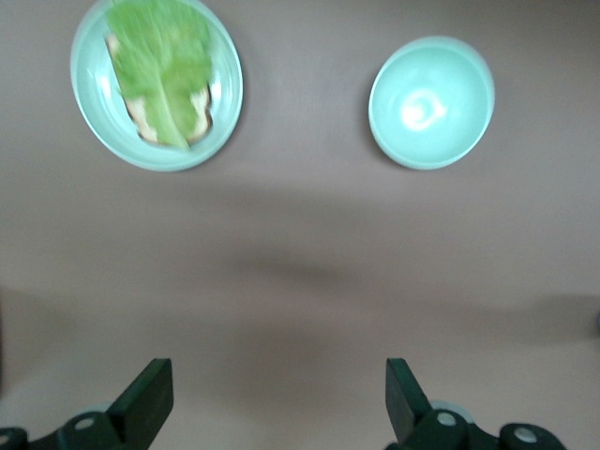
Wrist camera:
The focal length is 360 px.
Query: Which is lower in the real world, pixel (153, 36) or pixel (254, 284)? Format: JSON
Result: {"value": "pixel (254, 284)"}
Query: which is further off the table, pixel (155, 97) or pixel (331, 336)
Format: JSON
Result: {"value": "pixel (155, 97)"}
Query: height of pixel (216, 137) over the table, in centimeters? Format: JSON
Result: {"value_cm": 1.5}
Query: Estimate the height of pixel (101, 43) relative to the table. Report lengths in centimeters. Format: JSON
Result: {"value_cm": 1.6}
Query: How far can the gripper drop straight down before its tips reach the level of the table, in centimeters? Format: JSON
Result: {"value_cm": 33.0}
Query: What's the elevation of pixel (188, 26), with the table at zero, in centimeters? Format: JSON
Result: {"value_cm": 2.8}
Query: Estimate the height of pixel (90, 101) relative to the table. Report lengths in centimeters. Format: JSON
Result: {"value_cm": 1.9}
